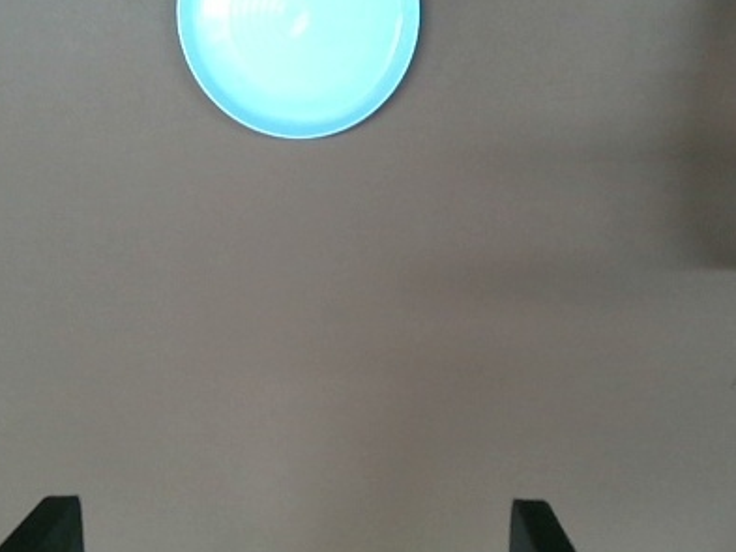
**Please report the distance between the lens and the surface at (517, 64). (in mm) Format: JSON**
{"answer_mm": 574}

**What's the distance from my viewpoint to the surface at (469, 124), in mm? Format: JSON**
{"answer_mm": 587}

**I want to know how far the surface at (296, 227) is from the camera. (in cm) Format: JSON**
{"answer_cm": 61.2}

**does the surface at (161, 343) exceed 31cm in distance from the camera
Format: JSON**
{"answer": true}

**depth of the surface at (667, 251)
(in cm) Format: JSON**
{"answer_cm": 61.8}

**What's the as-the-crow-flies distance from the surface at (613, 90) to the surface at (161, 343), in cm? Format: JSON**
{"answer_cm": 43.6}

